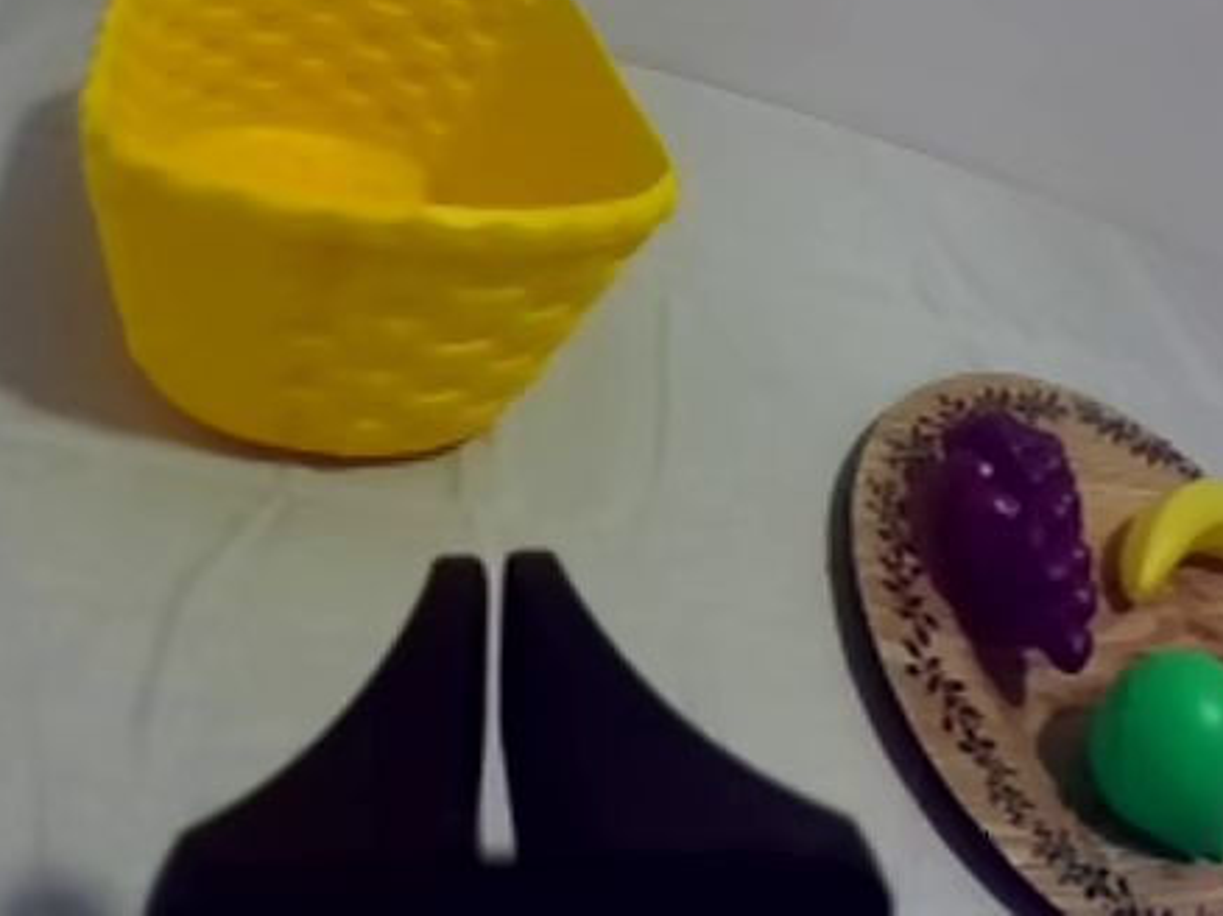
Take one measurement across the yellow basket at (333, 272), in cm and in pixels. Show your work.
Real size ≈ 17.0 cm
Edges: (83, 132), (631, 250)
Apparent size = √((631 - 83)² + (250 - 132)²) = 561 px
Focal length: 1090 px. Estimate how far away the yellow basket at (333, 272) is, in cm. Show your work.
Depth = focal length · real size / apparent size = 1090 · 17.0 / 561 = 33.0 cm
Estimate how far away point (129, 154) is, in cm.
28.4
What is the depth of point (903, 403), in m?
0.47
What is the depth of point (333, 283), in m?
0.31
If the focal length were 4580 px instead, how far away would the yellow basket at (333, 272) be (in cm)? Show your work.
Depth = focal length · real size / apparent size = 4580 · 17.0 / 561 = 138.8 cm
